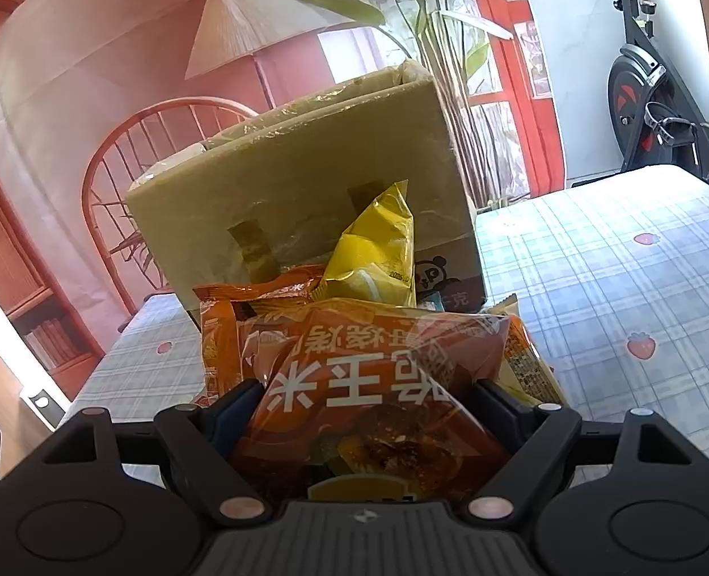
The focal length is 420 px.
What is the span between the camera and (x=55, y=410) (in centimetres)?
99.0

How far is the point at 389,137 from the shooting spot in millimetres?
313

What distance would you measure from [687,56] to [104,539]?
167.0 cm

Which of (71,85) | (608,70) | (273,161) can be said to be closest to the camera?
(273,161)

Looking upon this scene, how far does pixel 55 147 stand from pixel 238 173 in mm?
540

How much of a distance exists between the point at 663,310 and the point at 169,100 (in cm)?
72.9

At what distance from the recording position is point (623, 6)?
928 millimetres

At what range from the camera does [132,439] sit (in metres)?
0.081

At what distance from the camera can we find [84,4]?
19.19 inches

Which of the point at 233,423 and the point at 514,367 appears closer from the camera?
the point at 233,423

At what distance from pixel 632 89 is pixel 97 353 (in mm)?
1733

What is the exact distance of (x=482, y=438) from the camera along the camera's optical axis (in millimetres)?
100

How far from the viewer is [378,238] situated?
0.949ft

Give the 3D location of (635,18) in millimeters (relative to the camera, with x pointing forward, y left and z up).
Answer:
(901, -872, 837)

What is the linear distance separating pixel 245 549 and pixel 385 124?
0.308 m

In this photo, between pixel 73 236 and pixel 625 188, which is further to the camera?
pixel 73 236

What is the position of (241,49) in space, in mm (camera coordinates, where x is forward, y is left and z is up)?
(588, 183, 380)

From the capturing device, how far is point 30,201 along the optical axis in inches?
24.72

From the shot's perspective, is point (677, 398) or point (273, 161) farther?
point (273, 161)

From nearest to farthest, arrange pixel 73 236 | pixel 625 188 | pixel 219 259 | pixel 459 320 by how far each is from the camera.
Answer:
pixel 459 320
pixel 219 259
pixel 625 188
pixel 73 236

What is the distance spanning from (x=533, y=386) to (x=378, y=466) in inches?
7.56

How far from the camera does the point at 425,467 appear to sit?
10.0cm

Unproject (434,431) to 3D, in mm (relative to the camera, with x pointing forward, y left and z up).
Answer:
(102, -20, -36)
